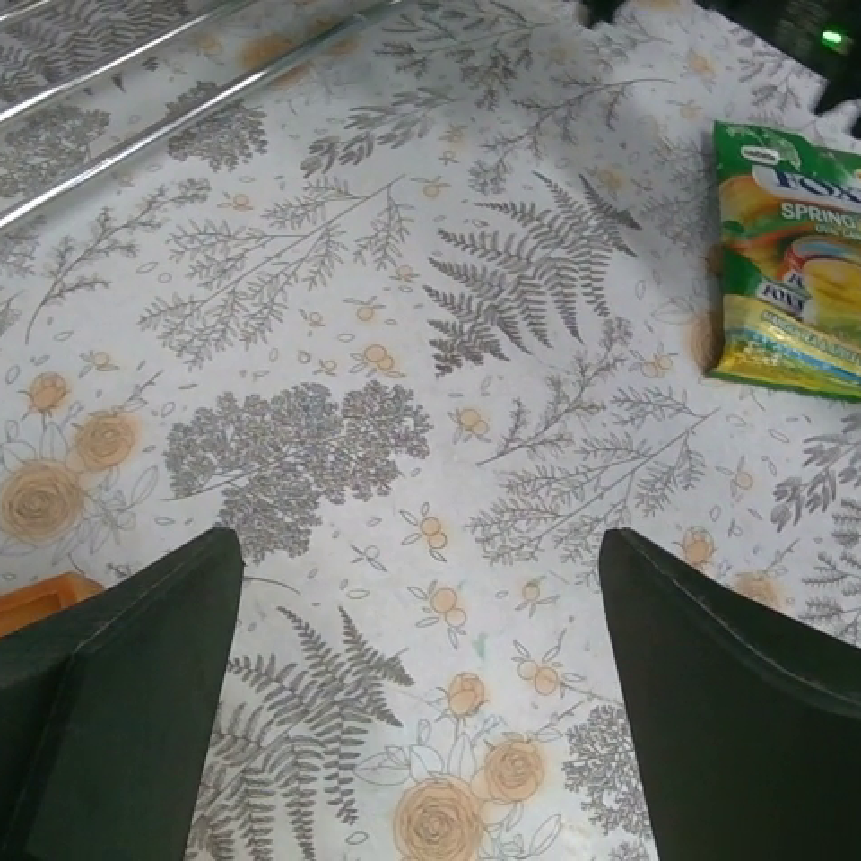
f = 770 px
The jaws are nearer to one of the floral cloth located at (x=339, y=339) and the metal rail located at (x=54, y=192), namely the floral cloth.
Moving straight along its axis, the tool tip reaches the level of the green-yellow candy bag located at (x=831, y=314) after 234 mm.
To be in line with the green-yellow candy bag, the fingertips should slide 214 mm right.
